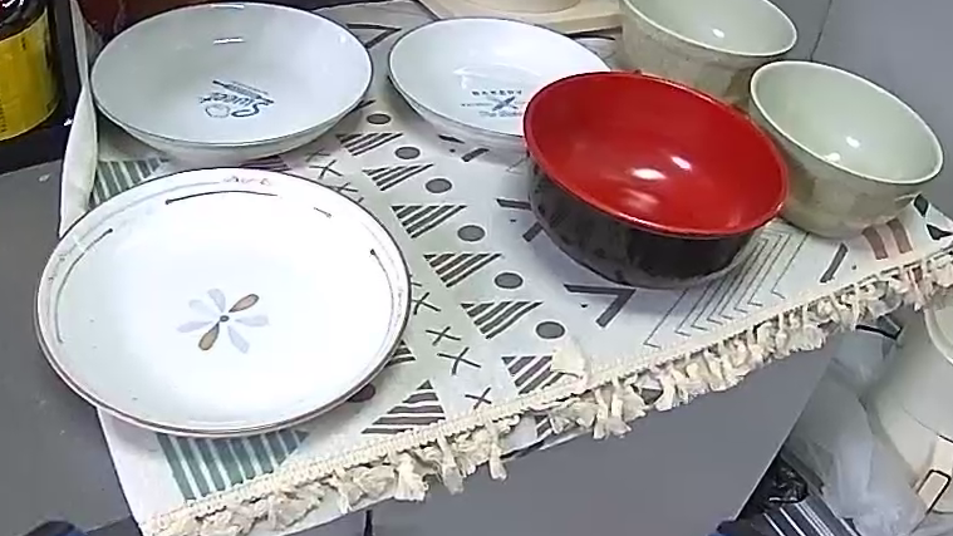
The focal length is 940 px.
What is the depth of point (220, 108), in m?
0.657
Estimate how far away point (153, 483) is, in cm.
42.8
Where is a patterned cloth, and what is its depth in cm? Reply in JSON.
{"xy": [517, 349], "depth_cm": 51.3}
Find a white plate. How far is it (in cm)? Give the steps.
Location: (210, 304)
Edge pixels: (37, 303), (407, 303)
Span in pixels = 407 - 37 = 370 px
Real span ~ 19.8 cm
Depth = focal length * real span / span in pixels = 940 * 19.8 / 370 = 50.3 cm
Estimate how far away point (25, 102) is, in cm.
57.0
